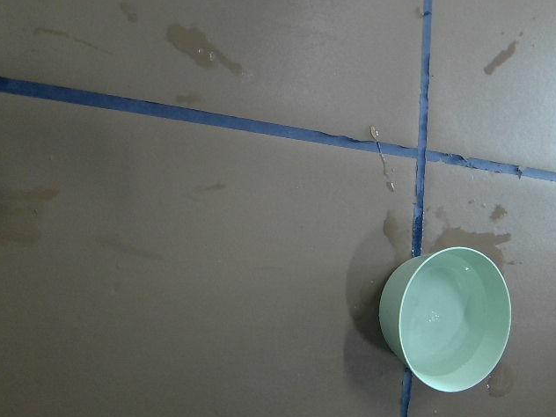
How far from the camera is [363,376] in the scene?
35.7 centimetres

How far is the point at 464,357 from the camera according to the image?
0.369 metres

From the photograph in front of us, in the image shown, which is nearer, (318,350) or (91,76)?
(91,76)

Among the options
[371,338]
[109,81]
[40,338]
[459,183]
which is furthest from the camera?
[459,183]

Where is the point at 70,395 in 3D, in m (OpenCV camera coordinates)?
(-0.142, 0.128, 0.277)

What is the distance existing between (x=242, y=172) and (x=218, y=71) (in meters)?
0.081

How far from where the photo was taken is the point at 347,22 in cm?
36.1

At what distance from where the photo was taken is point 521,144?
0.429 meters

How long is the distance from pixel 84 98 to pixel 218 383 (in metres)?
0.231

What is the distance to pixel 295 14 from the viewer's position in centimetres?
34.4

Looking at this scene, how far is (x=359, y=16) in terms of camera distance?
1.200ft

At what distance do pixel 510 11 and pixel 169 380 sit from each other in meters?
0.484

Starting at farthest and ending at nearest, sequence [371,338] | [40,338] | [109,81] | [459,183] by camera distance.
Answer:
[459,183] > [371,338] > [109,81] > [40,338]

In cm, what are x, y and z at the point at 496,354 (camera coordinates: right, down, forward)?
(19.1, 12.8, 35.5)

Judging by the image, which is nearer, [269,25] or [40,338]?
[40,338]

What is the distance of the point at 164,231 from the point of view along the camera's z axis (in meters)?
0.302

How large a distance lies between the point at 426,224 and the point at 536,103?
19.6cm

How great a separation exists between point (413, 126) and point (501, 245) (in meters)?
0.156

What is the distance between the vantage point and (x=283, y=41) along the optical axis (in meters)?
0.340

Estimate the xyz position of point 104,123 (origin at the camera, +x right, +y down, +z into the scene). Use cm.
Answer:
(-12.3, -6.0, 29.0)

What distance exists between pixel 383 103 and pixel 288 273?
176 mm

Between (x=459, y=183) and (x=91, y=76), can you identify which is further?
(x=459, y=183)

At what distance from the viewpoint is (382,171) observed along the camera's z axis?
1.211 ft
